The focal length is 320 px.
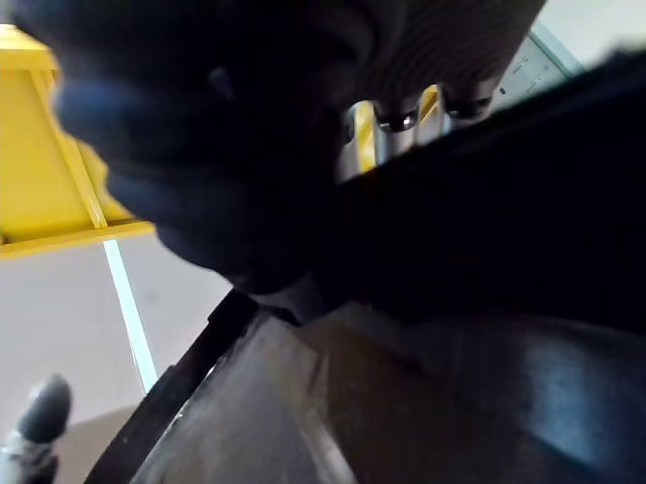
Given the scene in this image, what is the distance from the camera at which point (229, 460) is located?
0.341ft

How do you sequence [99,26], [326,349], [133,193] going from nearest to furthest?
1. [99,26]
2. [133,193]
3. [326,349]

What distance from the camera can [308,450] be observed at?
0.079m

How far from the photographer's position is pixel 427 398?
0.067m

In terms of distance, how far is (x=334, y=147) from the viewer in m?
0.068

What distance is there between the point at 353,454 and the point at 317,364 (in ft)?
0.081

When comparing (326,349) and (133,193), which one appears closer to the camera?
(133,193)

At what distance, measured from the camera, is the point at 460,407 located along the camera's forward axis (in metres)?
0.063

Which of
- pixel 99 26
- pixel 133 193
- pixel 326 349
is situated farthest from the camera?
pixel 326 349

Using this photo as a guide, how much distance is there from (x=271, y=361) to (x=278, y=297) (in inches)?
1.14

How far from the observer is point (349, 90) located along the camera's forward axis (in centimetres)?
6.5

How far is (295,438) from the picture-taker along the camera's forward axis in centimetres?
8.4

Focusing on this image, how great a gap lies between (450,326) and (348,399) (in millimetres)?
30

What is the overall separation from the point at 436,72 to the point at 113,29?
6.8 cm

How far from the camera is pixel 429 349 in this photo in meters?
0.073

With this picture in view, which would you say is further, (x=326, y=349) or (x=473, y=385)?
(x=326, y=349)

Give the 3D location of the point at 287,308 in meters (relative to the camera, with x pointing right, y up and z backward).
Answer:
(-0.006, -0.015, -0.092)

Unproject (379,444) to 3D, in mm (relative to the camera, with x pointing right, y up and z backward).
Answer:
(15, -40, -68)

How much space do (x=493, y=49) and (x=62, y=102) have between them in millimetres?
92

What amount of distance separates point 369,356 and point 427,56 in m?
0.072

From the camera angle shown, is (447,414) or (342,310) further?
(342,310)

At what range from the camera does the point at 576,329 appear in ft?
0.197

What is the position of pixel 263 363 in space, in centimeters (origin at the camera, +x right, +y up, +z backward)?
(-1.5, -3.6, -10.7)
